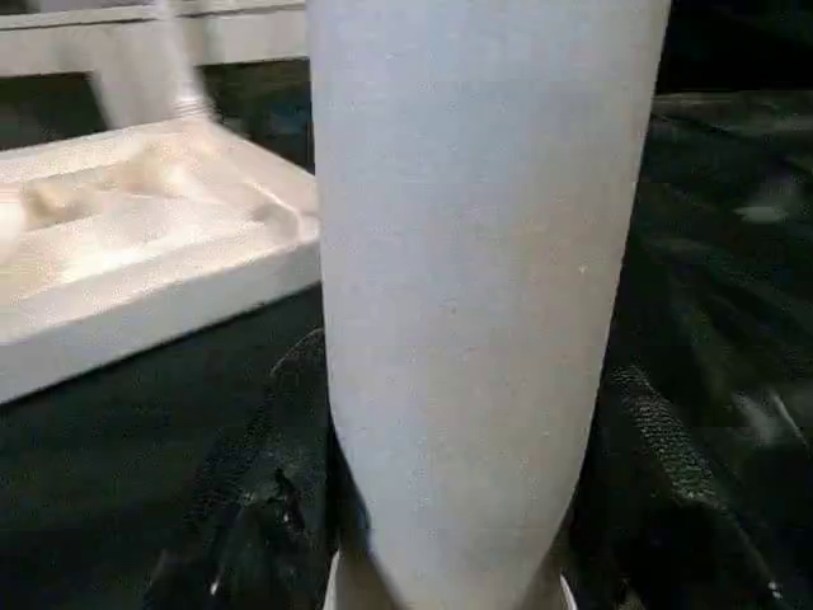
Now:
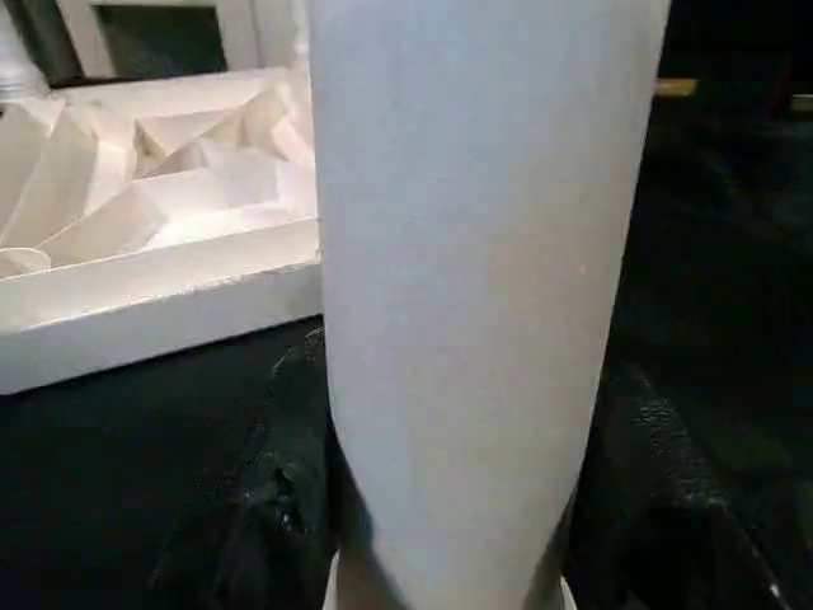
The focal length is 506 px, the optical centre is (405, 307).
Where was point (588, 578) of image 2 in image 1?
on the gripper
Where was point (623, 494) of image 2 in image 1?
on the gripper
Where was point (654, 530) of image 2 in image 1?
on the gripper
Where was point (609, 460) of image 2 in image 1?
on the gripper
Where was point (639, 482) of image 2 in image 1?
on the gripper
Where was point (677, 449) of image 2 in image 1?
on the gripper
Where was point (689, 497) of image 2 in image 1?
on the gripper
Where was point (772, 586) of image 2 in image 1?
on the gripper
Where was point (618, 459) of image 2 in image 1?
on the gripper
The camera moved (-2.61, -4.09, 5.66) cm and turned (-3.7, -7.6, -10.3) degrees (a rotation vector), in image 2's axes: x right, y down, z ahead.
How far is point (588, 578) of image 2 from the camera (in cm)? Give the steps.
Match in image 1: it moves with the camera, so can't triangulate
Depth ≈ 7.6 cm
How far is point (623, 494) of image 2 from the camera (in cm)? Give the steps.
Match in image 1: it moves with the camera, so can't triangulate
Depth ≈ 6.8 cm
